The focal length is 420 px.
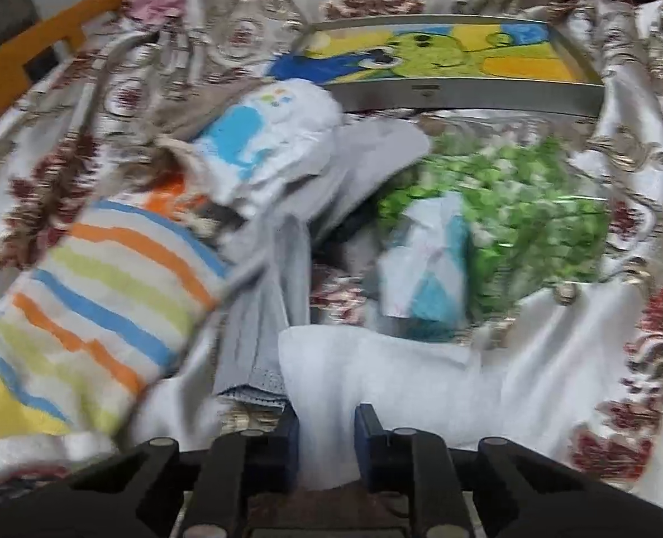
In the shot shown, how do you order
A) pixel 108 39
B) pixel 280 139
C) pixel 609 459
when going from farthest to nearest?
pixel 108 39, pixel 280 139, pixel 609 459

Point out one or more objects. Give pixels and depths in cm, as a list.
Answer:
- green patterned bag (517, 206): 20.6 cm
- striped sock (98, 307): 20.3 cm
- white cloth (378, 368): 14.0 cm

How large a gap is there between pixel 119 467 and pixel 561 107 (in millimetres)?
410

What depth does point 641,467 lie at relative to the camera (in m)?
0.132

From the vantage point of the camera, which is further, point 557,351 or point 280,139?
point 280,139

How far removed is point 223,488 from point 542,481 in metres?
0.064

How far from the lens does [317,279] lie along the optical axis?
10.00 inches

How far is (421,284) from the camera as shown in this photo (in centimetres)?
16.5

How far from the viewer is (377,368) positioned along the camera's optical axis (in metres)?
0.140

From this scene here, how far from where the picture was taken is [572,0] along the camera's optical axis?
489 mm

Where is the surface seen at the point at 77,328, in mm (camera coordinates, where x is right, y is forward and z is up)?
(-136, 191, -28)

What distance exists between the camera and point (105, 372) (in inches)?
7.21

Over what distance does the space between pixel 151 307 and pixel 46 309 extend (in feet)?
0.205

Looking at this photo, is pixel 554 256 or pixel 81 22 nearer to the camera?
pixel 554 256

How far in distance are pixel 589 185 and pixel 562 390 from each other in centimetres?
11.6

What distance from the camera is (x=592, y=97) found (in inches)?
12.04

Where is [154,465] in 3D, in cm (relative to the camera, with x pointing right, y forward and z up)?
(-3.6, 7.2, -3.9)

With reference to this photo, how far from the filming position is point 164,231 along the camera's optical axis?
23.0 centimetres
